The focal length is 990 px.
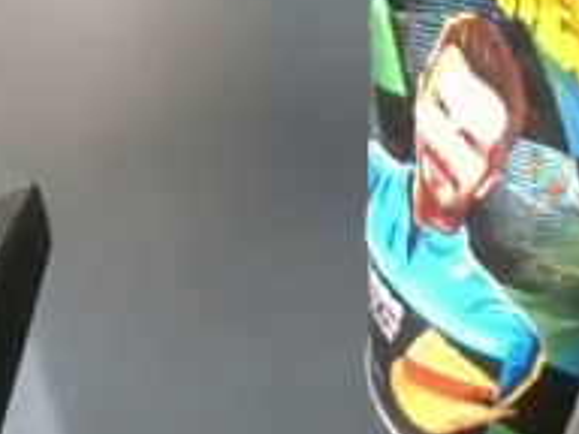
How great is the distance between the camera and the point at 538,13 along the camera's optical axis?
12.8 centimetres

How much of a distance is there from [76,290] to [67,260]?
13mm

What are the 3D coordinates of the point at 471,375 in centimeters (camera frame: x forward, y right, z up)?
(19.2, 3.6, -3.1)

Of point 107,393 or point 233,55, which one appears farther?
point 233,55

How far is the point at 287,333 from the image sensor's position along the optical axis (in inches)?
10.90

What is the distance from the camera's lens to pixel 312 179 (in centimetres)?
31.5

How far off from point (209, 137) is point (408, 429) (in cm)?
14.3

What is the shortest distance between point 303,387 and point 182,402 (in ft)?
0.106

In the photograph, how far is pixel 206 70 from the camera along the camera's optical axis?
35.4cm

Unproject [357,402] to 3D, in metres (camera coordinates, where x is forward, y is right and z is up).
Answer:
(0.259, 0.018, -0.049)

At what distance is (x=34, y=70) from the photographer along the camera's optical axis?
359 mm

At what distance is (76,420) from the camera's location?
0.263 m

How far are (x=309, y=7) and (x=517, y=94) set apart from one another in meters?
0.238

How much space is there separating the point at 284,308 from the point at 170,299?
3.4 cm

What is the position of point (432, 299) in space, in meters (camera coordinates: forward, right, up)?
(0.185, 0.027, -0.016)

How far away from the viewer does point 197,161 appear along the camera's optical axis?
326 millimetres

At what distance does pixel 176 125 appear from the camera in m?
0.338

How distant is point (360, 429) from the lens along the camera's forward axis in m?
0.254

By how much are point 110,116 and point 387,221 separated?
177 mm
